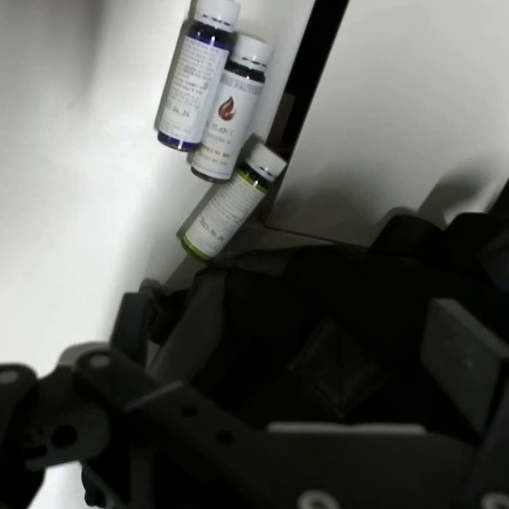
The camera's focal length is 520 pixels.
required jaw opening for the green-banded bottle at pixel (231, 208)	2.4 centimetres.
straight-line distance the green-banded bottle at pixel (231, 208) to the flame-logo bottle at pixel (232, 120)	5.2 centimetres.
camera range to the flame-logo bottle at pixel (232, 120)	27.8 centimetres.
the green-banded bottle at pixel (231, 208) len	7.7 centimetres.
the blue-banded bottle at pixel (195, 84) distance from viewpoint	26.8 centimetres.
